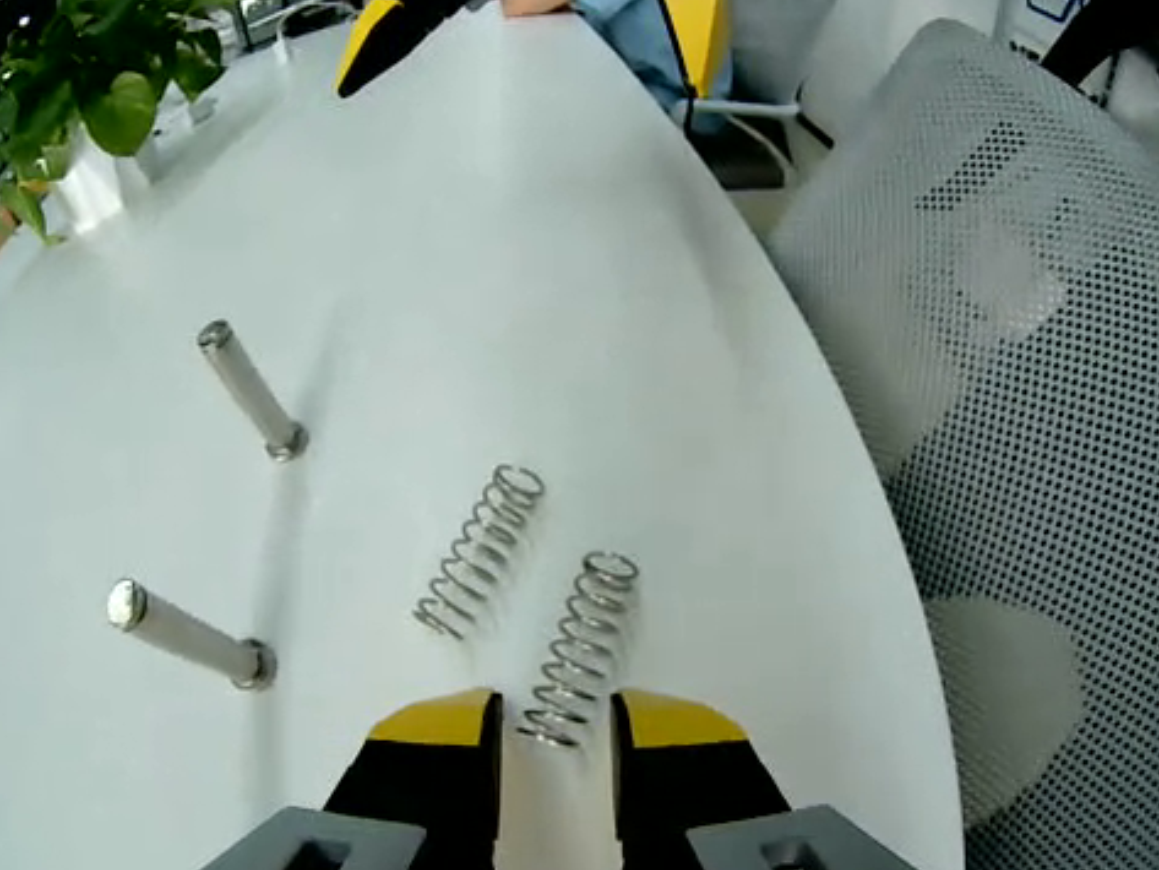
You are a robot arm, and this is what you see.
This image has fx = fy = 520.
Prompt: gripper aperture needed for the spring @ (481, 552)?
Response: 1.7 cm

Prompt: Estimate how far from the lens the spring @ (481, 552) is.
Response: 14.7 cm

